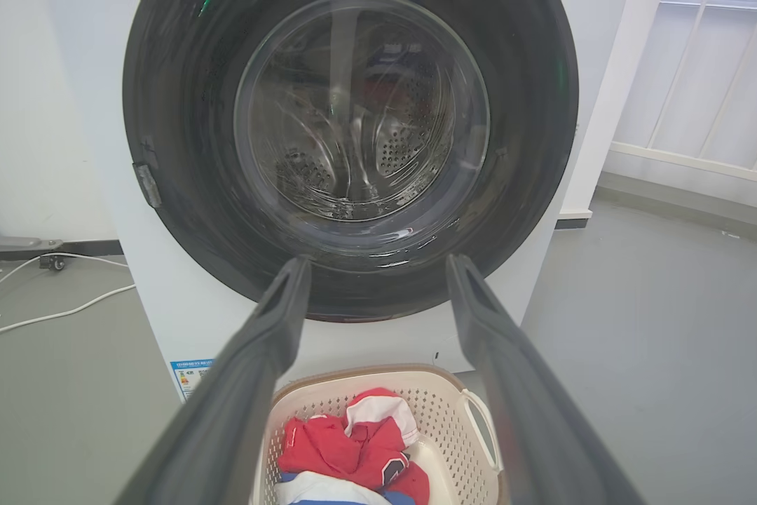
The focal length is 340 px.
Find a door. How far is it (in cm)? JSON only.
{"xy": [179, 148], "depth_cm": 35.6}
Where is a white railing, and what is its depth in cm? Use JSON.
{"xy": [727, 168], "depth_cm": 145.4}
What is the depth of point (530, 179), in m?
0.433
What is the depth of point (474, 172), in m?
0.457
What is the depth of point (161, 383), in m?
0.652
